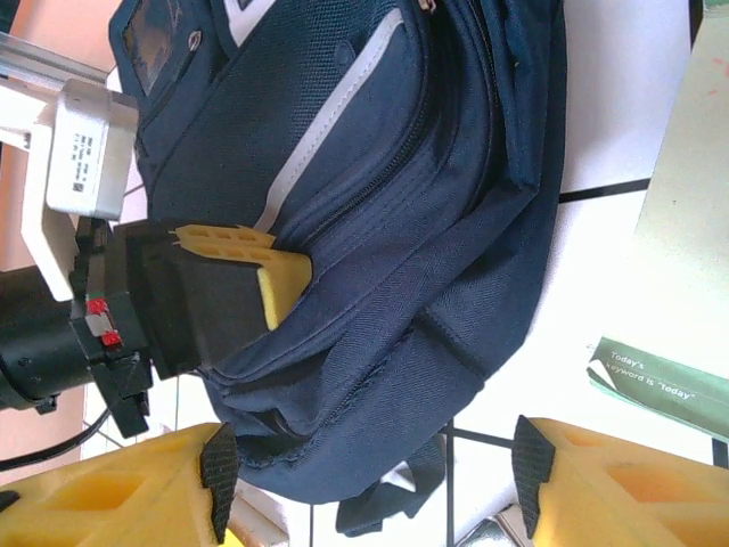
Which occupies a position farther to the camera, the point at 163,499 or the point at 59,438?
the point at 59,438

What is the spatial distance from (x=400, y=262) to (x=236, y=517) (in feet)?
0.769

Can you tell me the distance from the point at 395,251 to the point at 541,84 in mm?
81

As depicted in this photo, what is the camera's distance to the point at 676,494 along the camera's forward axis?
6.6 centimetres

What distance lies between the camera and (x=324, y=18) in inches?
7.76

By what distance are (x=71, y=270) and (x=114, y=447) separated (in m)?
0.447

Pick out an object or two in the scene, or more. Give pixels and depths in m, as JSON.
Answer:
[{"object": "white box", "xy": [85, 154], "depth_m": 0.154}, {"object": "green booklet", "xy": [666, 382], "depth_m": 0.136}, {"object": "student bag", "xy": [399, 228], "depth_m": 0.184}]

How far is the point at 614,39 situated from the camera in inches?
6.66

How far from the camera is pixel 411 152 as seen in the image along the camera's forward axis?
0.176 m

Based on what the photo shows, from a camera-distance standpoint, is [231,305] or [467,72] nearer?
[467,72]

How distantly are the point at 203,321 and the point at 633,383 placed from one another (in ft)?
0.548

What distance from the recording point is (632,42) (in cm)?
16.5

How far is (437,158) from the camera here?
174 mm

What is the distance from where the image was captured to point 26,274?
0.631 ft

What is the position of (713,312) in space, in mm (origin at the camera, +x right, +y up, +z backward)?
(103, -10, -131)

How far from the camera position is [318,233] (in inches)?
8.21

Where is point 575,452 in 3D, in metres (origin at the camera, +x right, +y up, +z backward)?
(0.034, -0.028, -0.073)

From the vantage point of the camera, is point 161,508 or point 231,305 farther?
point 231,305
